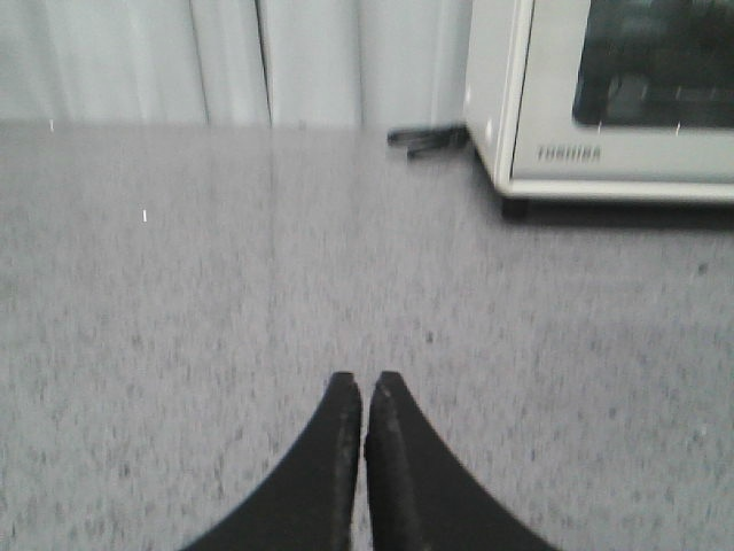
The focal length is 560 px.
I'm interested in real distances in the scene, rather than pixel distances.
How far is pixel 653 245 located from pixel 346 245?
7.87 inches

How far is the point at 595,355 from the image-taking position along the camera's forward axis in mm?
264

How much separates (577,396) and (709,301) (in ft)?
0.39

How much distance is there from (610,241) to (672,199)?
0.146 ft

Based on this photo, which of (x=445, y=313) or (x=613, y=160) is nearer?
(x=445, y=313)

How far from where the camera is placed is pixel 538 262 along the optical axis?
349 millimetres

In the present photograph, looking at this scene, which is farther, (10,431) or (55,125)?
(55,125)

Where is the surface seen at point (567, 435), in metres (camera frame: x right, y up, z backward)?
(0.077, -0.071, -0.218)

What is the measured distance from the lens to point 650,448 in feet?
0.70

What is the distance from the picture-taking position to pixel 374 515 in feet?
0.30

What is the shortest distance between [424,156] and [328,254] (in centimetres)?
22.5

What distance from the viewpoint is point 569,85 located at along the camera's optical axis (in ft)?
1.15

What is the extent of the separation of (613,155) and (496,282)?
12.2 cm

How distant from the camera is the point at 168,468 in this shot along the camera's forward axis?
205mm

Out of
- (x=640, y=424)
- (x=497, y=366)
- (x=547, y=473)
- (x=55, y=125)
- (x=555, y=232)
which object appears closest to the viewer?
(x=547, y=473)

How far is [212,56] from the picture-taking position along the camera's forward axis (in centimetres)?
62.7

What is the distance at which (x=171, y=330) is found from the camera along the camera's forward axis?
0.931 ft

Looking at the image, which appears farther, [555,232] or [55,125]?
[55,125]

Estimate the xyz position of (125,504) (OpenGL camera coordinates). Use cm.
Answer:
(-8.2, -8.6, -19.1)

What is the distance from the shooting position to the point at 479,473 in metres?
0.20

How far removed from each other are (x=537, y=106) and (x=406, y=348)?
187 mm

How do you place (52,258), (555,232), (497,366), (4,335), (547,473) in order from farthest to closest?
(555,232) → (52,258) → (4,335) → (497,366) → (547,473)

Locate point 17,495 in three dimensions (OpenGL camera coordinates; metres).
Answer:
(-0.120, -0.084, -0.194)
